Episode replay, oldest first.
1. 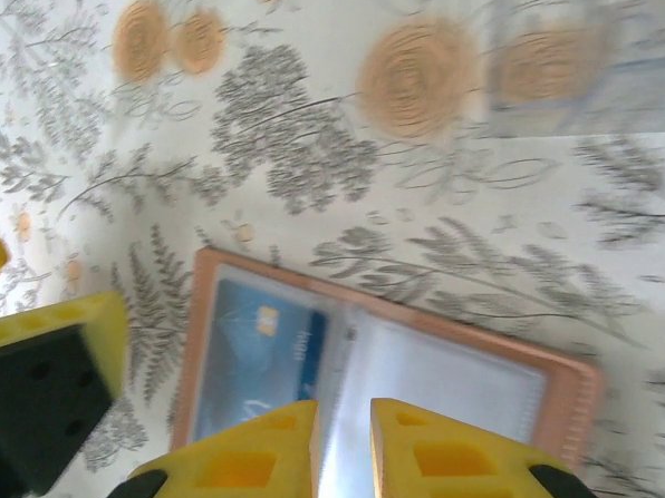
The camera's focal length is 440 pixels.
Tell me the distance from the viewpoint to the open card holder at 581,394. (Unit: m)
around 0.129 m
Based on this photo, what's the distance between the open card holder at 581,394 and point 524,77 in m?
around 0.099 m
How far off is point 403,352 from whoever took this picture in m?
around 0.154 m
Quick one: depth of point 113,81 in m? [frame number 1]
around 0.229 m
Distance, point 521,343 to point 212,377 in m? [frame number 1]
around 0.125 m
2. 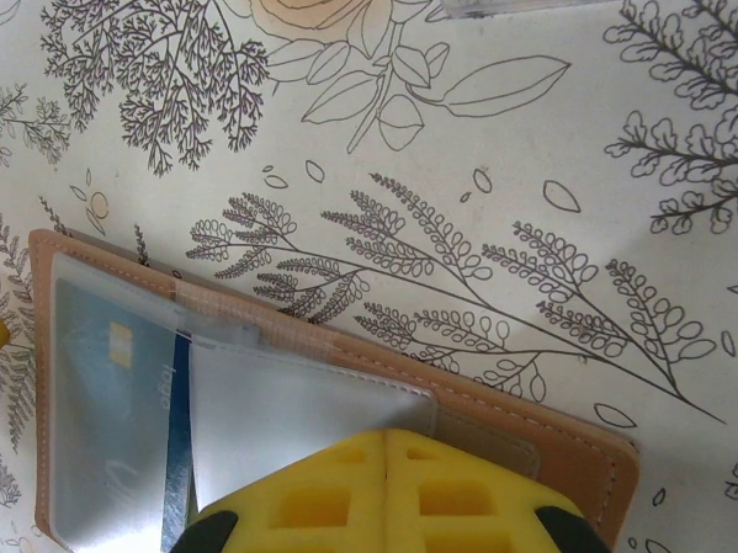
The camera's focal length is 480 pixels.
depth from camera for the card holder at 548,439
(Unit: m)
around 0.082 m
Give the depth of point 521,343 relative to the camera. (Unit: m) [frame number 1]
around 0.137 m
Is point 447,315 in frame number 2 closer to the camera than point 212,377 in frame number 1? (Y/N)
Y
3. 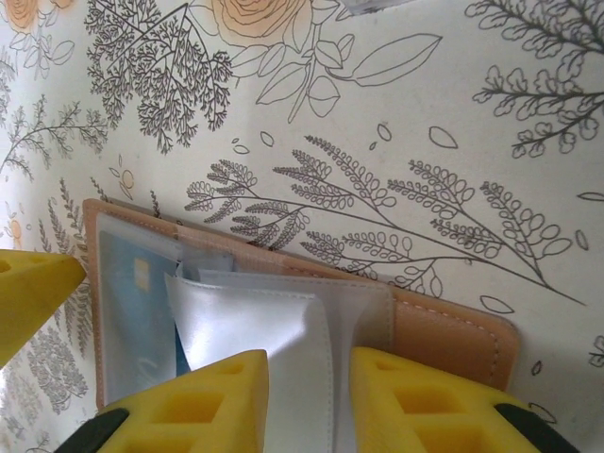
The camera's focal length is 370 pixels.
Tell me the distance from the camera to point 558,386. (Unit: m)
around 0.073 m
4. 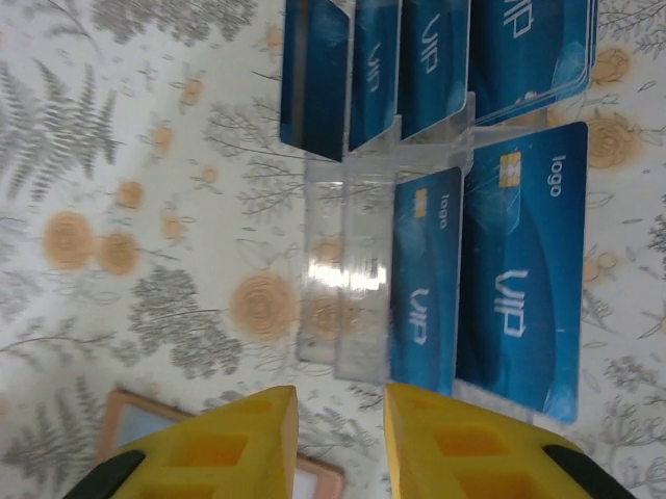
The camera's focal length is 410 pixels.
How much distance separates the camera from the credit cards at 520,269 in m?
around 0.128 m
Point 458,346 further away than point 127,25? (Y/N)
N
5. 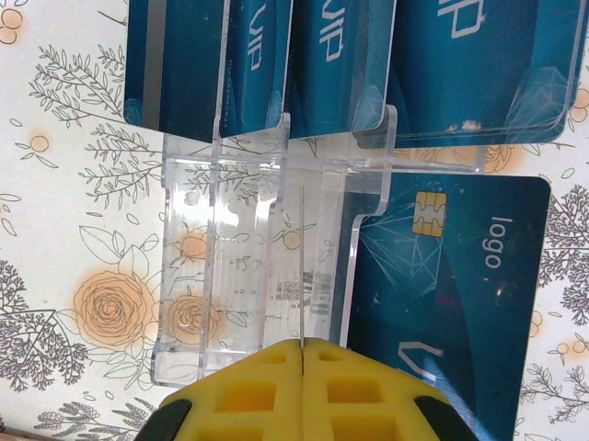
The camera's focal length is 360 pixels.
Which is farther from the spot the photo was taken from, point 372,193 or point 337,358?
point 372,193
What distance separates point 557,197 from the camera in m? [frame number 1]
around 0.131 m
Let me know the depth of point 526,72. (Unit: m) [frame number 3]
around 0.068 m
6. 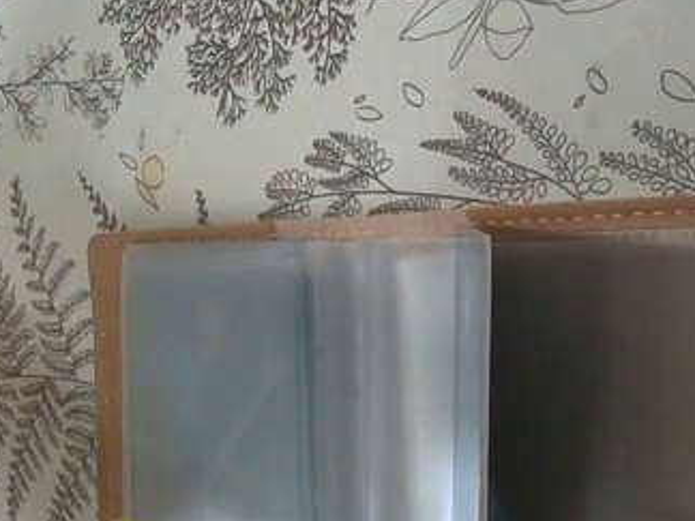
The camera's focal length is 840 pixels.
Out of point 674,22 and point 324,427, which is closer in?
point 674,22
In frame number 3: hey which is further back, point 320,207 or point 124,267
point 124,267
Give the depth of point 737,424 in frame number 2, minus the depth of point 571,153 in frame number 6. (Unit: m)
-0.058 m
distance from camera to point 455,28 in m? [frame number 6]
around 0.143 m
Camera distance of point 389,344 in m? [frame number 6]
around 0.147 m
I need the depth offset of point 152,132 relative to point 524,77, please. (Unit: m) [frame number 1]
around 0.080 m
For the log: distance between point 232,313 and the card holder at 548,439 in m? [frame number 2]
around 0.071 m
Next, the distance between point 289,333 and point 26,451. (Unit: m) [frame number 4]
around 0.211 m
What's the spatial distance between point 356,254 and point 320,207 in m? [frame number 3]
around 0.016 m
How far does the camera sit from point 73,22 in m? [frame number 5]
around 0.169 m
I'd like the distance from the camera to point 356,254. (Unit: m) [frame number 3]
around 0.094 m
